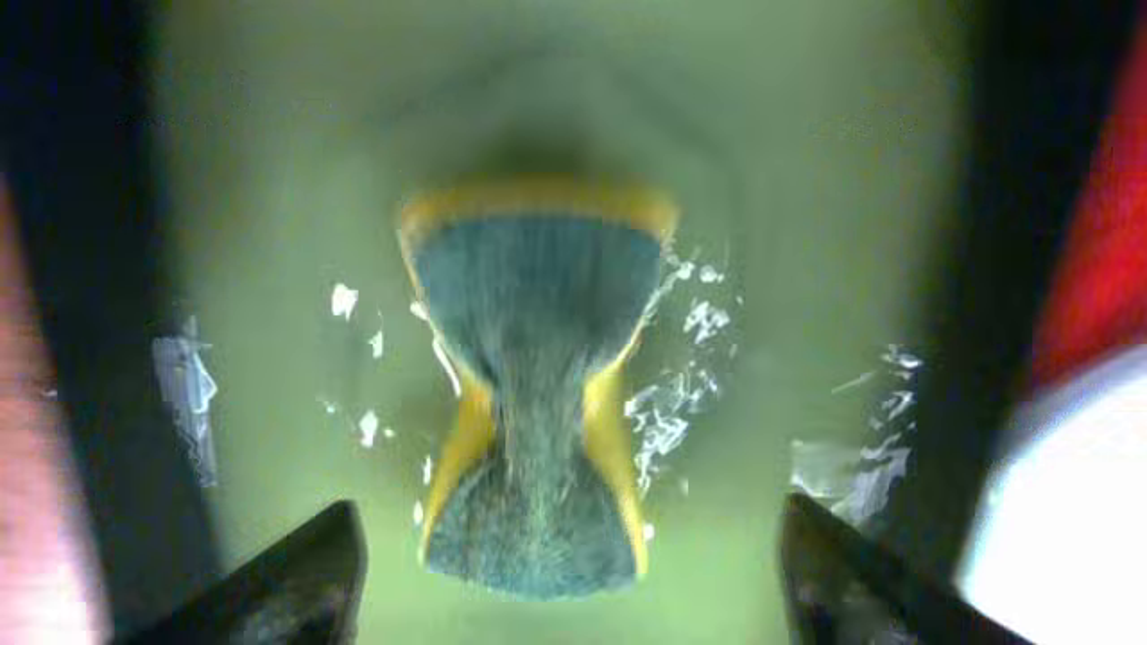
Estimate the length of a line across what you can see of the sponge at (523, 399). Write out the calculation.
Physical size ≈ 9.9 cm
Endpoints: (507, 593), (542, 177)
Size in pixels = √((542 − 507)² + (593 − 177)²) = 417 px
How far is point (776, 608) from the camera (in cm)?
17.0
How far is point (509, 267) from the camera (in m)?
0.116
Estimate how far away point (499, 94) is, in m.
0.130
